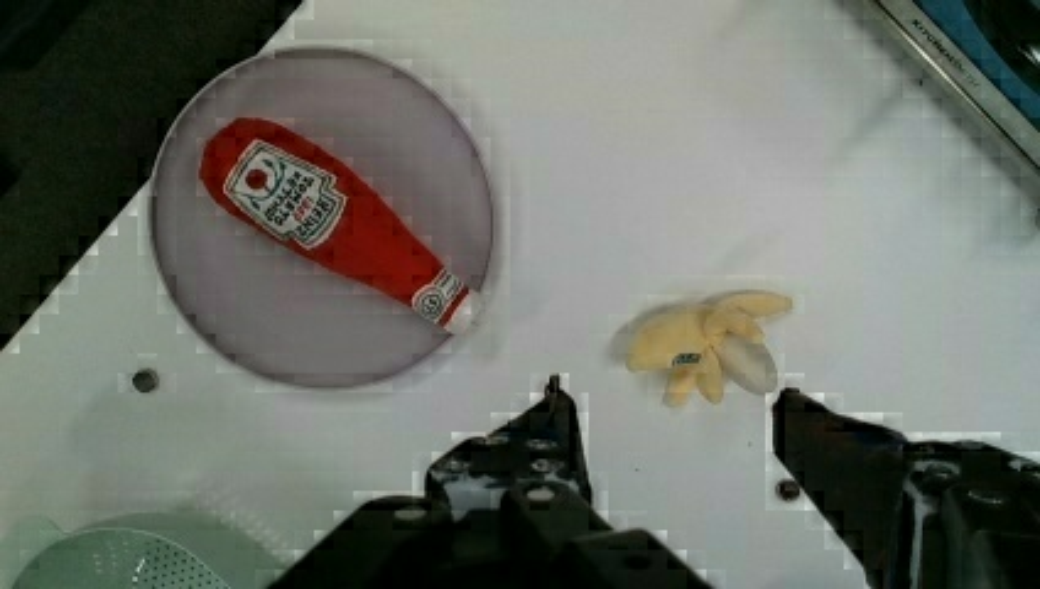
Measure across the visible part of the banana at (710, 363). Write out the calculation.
Physical span ≈ 7.8 cm
Endpoints: (697, 300), (719, 401)
Apparent span = sqrt((719 - 697)^2 + (401 - 300)^2) = 103 px
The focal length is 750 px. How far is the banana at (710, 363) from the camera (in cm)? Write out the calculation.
Depth = focal length * physical span / apparent span = 750 * 7.8 / 103 = 56.8 cm
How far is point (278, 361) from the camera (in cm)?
55.8
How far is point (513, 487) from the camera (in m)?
0.113
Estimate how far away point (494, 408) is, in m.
0.581
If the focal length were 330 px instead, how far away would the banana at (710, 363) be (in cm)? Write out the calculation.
Depth = focal length * physical span / apparent span = 330 * 7.8 / 103 = 25.0 cm
